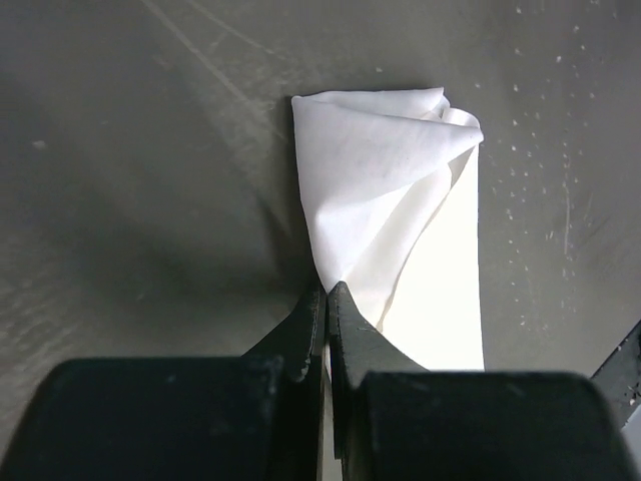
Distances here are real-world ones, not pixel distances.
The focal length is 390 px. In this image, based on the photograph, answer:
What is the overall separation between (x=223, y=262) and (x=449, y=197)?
0.327 ft

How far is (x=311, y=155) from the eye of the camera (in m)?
0.131

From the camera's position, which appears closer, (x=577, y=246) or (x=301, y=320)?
(x=301, y=320)

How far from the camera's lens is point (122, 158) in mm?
106

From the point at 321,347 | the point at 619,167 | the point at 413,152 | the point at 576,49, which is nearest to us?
the point at 321,347

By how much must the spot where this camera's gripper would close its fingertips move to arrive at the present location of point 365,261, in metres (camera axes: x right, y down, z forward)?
(0.015, -0.011, 0.005)

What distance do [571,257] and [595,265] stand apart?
36 mm

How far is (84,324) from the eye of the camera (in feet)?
0.375

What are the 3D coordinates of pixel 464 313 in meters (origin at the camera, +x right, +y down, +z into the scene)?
(0.071, 0.037, 0.200)

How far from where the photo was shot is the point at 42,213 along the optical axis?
101 mm

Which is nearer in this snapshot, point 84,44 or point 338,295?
point 84,44

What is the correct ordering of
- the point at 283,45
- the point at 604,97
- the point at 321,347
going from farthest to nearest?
the point at 604,97 → the point at 283,45 → the point at 321,347

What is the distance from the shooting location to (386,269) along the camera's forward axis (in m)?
0.161

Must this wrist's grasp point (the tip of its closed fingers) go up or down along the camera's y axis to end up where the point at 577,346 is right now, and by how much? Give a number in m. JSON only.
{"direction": "down", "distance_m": 0.060}

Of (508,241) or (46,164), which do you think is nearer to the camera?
(46,164)

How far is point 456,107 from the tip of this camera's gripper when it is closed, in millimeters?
91

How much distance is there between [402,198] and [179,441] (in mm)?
136

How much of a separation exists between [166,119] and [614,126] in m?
0.242

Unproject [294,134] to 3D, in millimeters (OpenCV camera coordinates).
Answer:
(-10, -35, 129)

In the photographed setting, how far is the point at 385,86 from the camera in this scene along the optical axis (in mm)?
140

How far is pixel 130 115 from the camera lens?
10.4cm

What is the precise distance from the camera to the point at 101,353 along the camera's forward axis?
0.119 metres

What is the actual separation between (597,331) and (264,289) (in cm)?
28.6

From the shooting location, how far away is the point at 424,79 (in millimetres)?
147

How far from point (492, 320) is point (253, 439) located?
0.707 feet

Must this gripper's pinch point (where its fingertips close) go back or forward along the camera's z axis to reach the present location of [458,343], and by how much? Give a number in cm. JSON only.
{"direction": "forward", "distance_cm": 5.7}

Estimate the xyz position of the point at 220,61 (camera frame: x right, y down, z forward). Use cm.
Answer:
(-3.0, -5.1, 11.1)
